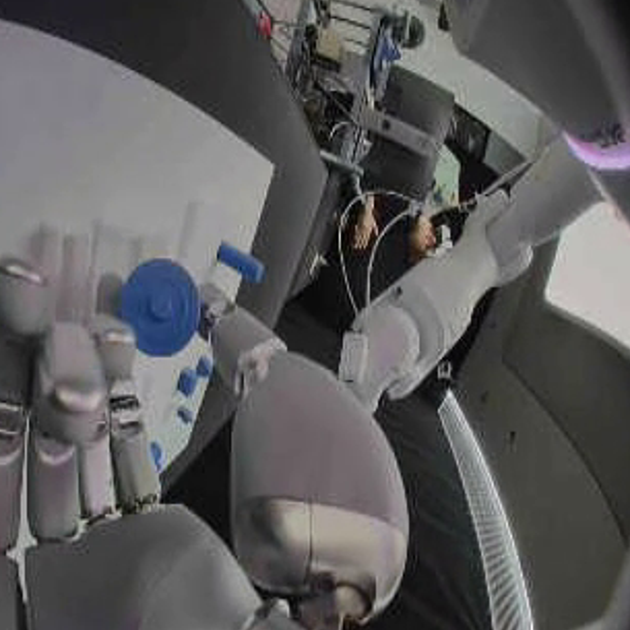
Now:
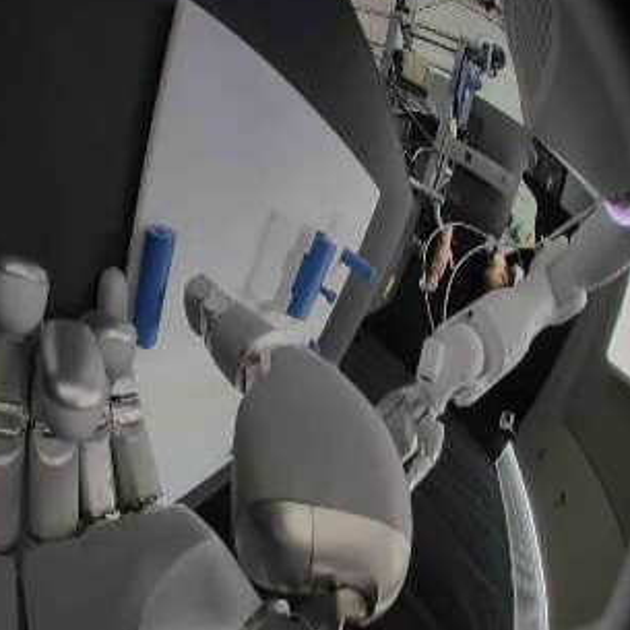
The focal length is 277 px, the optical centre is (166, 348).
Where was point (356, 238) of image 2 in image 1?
[243, 225]
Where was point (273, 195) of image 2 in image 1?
[35, 204]
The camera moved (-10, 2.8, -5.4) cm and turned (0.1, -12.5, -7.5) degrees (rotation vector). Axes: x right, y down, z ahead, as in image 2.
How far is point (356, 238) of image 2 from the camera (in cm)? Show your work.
Same point in image 1: (243, 225)
Lens distortion: too large to triangulate
Depth by eye ~ 31.6 cm
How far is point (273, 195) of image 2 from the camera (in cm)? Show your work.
Same point in image 1: (35, 204)
Lens distortion: too large to triangulate
Depth by eye ~ 17.3 cm
